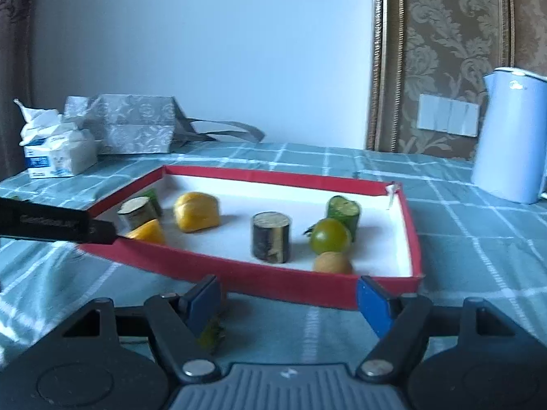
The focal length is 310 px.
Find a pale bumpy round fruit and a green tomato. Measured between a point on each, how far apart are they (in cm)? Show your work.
Pale bumpy round fruit: at (329, 262), depth ~ 22.1 cm
Green tomato: at (329, 236), depth ~ 25.6 cm
Gap in the image plane ~ 1.7 cm
Depth gap = 25.6 - 22.1 = 3.5 cm
Straight-line distance = sqrt(gap in the image plane**2 + depth gap**2) = sqrt(1.7**2 + 3.5**2) = 3.9 cm
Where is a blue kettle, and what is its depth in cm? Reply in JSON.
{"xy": [513, 164], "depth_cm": 41.4}
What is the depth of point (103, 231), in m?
0.17
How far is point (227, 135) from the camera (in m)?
0.69
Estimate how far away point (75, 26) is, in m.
0.73
